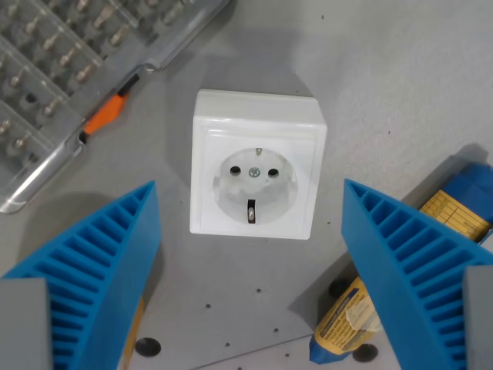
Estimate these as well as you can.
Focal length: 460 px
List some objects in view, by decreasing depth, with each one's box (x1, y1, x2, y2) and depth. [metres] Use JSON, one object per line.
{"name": "orange black tool", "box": [80, 74, 139, 143], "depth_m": 0.231}
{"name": "white power socket", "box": [190, 89, 327, 239], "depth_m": 0.229}
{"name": "clear plastic organizer case", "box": [0, 0, 229, 213], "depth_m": 0.223}

